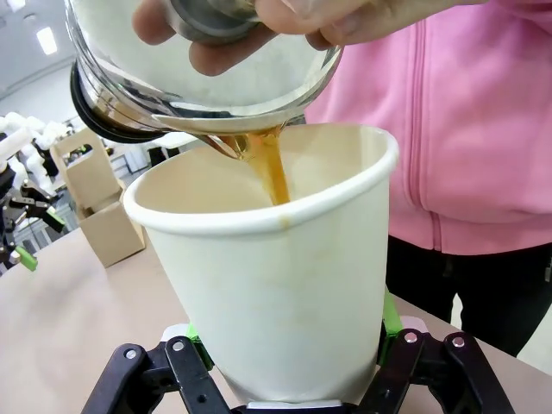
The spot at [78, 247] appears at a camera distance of 24 inches.
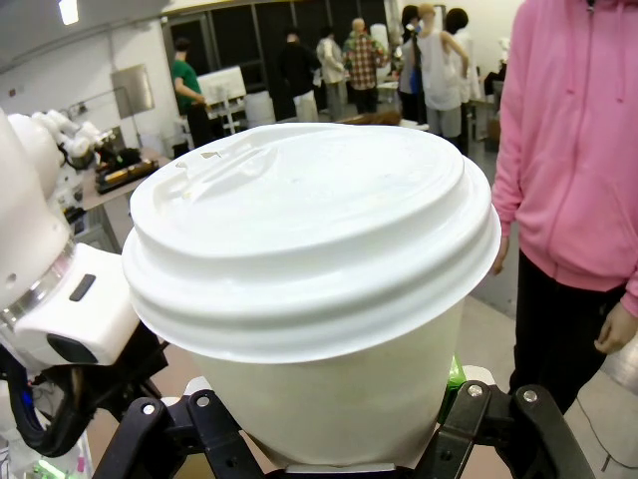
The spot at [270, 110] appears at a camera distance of 181 inches.
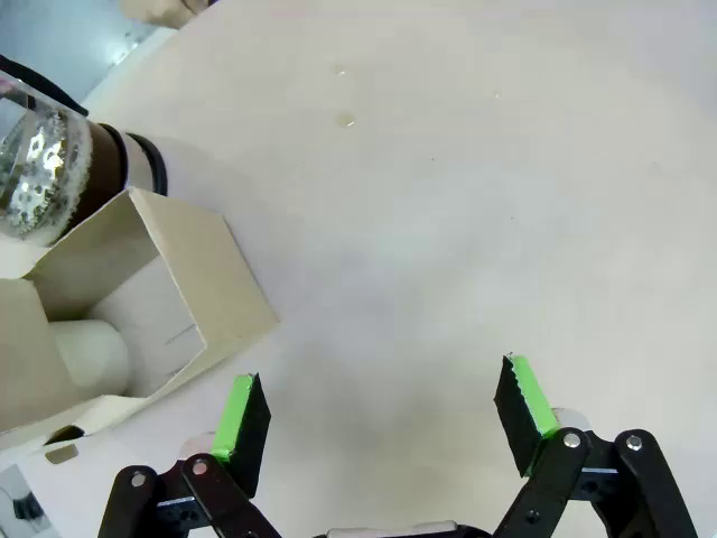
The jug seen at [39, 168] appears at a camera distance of 6 inches.
